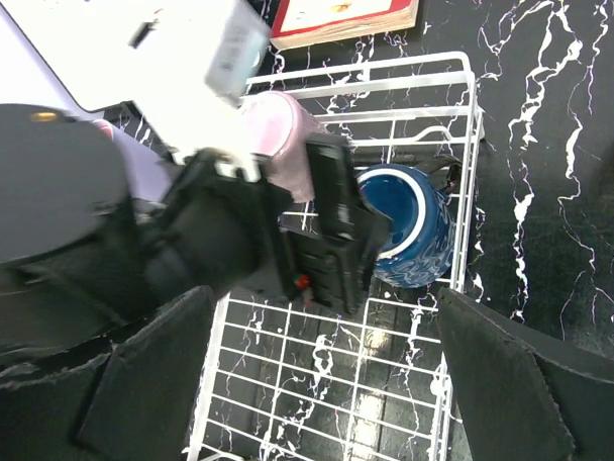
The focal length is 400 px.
If a reach ended at the dark blue mug at (415, 257) instead of the mauve cup at (280, 125), which way must the arm go to fix it, right or left? Left.
If a cursor moved straight across the picture from left to right, would it pass the mauve cup at (280, 125) before the dark blue mug at (415, 257)? Yes.
